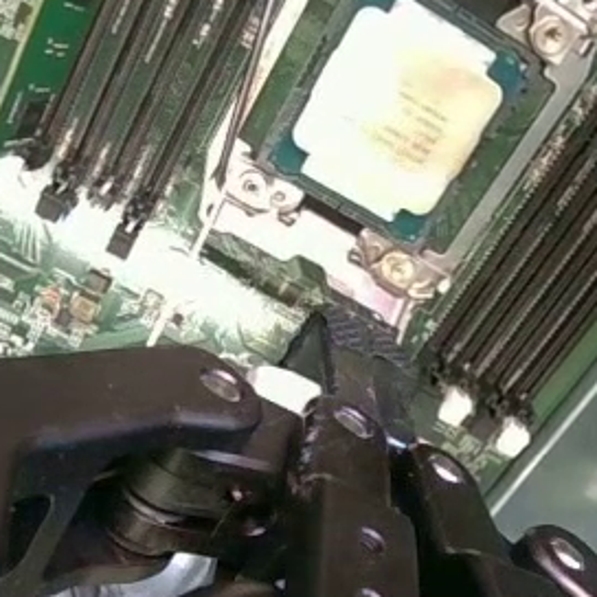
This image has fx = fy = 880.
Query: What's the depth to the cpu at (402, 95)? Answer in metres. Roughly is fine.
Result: 0.22 m.
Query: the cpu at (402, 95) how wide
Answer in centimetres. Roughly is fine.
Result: 4 cm.
